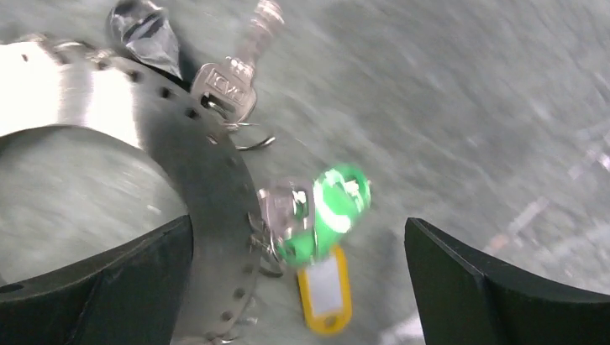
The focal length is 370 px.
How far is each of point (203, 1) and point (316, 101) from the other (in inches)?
2.29

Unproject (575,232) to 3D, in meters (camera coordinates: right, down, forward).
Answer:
(0.140, 0.031, 0.182)

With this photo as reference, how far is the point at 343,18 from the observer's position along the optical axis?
0.15 metres

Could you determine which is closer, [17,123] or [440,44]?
[17,123]

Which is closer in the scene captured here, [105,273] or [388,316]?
[105,273]

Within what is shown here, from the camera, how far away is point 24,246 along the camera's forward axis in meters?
0.15

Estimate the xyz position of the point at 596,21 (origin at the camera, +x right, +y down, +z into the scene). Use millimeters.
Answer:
(137, -71, 167)

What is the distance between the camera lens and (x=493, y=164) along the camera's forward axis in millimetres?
170

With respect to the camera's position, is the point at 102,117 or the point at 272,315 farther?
the point at 272,315

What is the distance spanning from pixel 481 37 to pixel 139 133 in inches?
5.92

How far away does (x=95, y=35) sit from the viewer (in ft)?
0.46

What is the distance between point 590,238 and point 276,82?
0.18m

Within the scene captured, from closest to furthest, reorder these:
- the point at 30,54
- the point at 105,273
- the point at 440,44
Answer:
the point at 105,273
the point at 30,54
the point at 440,44

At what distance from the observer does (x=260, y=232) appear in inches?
6.02

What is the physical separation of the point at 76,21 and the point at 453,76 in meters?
0.15

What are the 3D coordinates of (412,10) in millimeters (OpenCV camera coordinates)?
(46, -69, 154)

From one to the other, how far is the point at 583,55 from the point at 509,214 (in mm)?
83

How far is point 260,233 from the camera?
6.02 inches

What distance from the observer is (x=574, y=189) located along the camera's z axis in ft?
0.58

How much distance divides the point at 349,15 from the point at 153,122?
0.09 metres

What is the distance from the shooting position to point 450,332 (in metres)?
0.10

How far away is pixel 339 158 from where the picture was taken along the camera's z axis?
6.26 inches

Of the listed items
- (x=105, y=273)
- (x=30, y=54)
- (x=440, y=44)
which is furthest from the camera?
(x=440, y=44)
